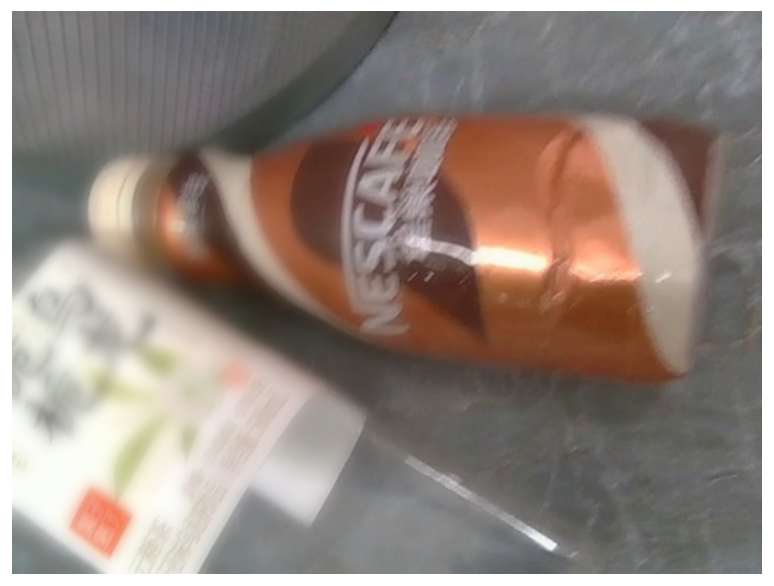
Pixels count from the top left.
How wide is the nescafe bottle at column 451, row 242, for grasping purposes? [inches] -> 2.1 in or so.
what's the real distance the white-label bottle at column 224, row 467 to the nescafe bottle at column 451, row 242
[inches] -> Somewhere around 2.7 in.
